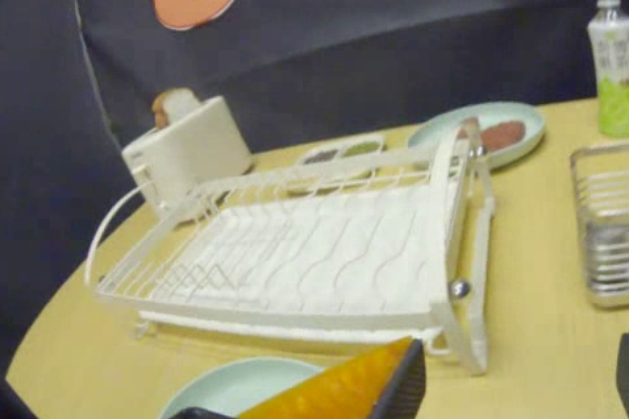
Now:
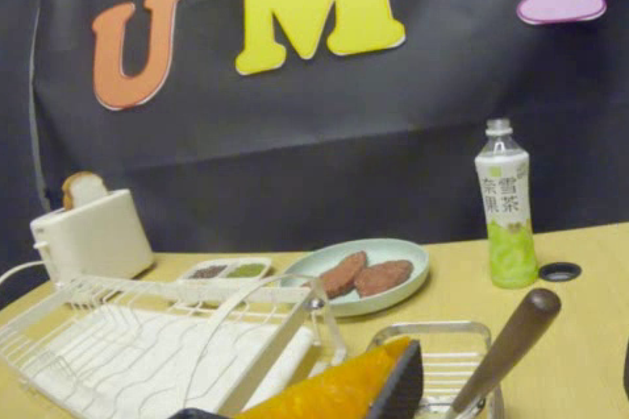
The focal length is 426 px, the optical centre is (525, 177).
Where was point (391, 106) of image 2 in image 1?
out of view
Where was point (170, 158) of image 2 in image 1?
[254, 62]
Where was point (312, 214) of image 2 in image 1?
[408, 94]
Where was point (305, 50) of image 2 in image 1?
out of view
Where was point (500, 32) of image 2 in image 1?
out of view
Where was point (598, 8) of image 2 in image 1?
out of view
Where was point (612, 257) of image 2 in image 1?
out of view
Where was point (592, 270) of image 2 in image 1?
out of view
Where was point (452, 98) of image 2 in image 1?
out of view
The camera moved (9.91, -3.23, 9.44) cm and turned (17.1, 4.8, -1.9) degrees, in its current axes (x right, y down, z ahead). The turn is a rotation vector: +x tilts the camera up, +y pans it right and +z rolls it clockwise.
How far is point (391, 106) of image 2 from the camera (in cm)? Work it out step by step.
Same point in image 1: out of view, so can't triangulate
Estimated depth ≈ 71.5 cm
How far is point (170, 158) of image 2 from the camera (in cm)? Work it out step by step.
Same point in image 1: (254, 62)
Lens distortion: too large to triangulate
Estimated depth ≈ 66.4 cm
